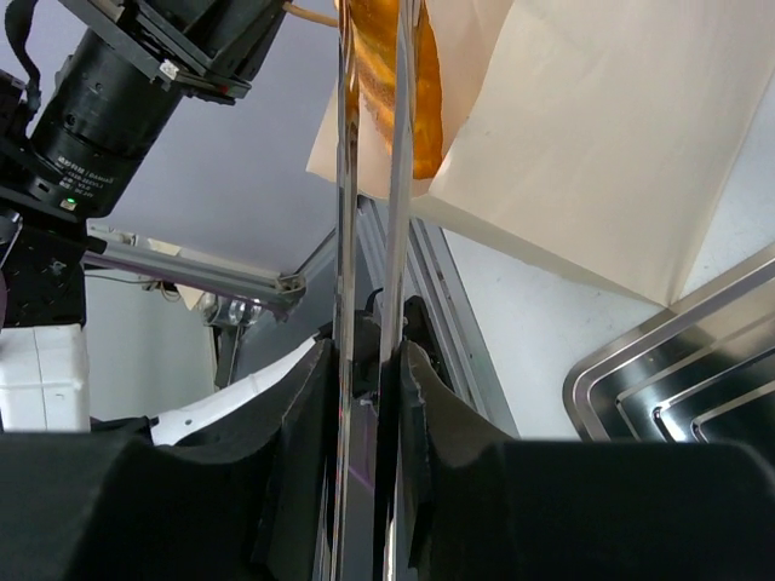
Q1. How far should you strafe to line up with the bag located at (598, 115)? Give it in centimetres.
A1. right by 11.7 cm

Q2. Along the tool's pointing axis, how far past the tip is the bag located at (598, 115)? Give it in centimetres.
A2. 15.2 cm

